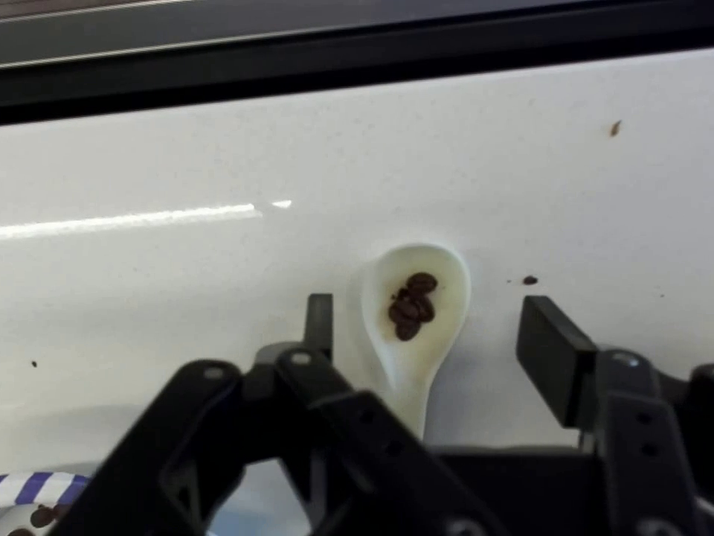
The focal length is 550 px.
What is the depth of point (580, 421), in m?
0.131
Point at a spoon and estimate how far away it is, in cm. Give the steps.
Position in the image: (409, 358)
Edges: (362, 316), (450, 348)
Apparent span = √((450 - 362)² + (348 - 316)²) = 94 px
Real span ≈ 3.4 cm
Distance from the camera = focal length · real span / apparent span = 550 · 3.4 / 94 = 19.9 cm
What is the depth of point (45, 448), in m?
0.210
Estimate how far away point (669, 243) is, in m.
0.186
